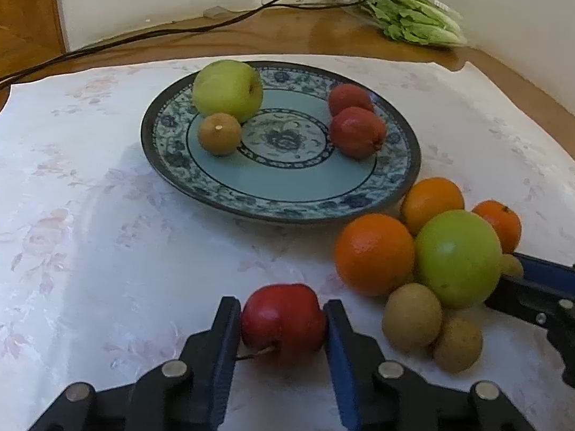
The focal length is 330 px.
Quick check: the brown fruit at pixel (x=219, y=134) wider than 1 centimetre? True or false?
true

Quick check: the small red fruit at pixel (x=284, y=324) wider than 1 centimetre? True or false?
true

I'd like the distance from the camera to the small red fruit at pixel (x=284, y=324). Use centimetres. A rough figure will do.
around 10 centimetres

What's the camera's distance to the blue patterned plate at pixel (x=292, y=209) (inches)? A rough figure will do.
around 6 inches

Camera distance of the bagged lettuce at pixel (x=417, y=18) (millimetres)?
around 421 millimetres

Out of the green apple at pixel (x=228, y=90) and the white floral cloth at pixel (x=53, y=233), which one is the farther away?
the green apple

